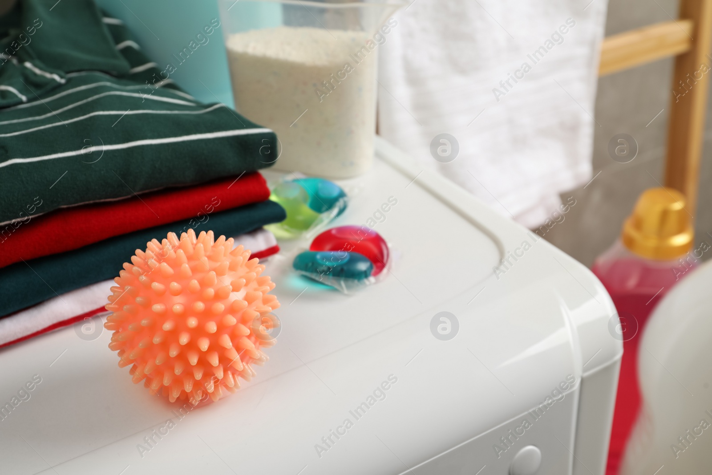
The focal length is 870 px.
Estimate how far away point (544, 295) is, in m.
0.39
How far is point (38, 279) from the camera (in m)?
0.37
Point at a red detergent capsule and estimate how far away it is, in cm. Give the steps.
Position in the image: (354, 243)
Endpoints: (317, 236), (388, 252)
Apparent size = sqrt((388 - 317)**2 + (252 - 236)**2) = 73 px
Real size ~ 3.5 cm
Distance from the camera = focal length * real size / apparent size = 870 * 3.5 / 73 = 41.7 cm
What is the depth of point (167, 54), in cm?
53.5
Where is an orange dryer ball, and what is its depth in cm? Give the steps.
Position in the image: (191, 316)
Endpoints: (138, 382), (242, 246)
Apparent size = sqrt((242 - 138)**2 + (382 - 246)**2) = 171 px
Real size ~ 6.6 cm
Distance from the camera = focal length * real size / apparent size = 870 * 6.6 / 171 = 33.6 cm
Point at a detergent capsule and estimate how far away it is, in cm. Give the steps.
Position in the image: (335, 268)
Endpoints: (293, 262), (372, 274)
Apparent size = sqrt((372 - 293)**2 + (274 - 262)**2) = 80 px
Real size ~ 3.7 cm
Distance from the camera = focal length * real size / apparent size = 870 * 3.7 / 80 = 40.2 cm
